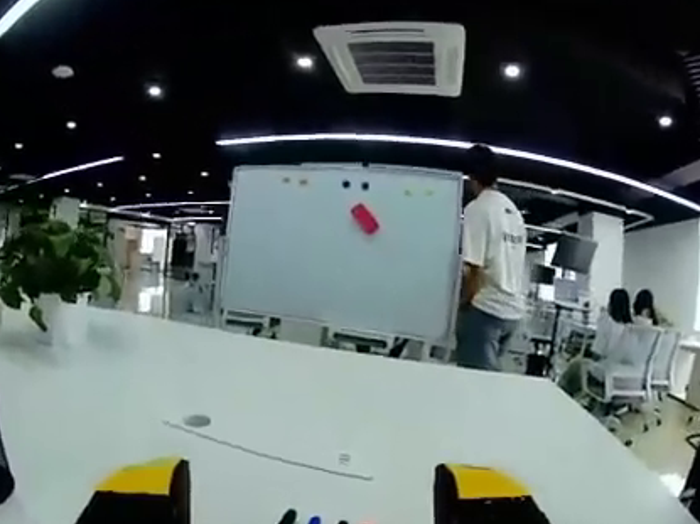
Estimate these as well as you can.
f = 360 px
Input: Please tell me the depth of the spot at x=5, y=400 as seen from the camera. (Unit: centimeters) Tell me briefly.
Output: The depth of the spot at x=5, y=400 is 31.5 centimeters.
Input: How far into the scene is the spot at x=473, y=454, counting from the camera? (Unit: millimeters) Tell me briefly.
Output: The spot at x=473, y=454 lies at roughly 430 millimeters from the camera.
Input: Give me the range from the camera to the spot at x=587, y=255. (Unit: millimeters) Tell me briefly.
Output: The spot at x=587, y=255 is at a depth of 3087 millimeters.
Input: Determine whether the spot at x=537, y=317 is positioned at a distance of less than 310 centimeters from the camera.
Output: nope
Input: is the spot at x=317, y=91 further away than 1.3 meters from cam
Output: yep
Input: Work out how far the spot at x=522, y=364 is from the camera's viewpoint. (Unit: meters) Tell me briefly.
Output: The estimated depth of the spot at x=522, y=364 from the camera is 4.183 meters.
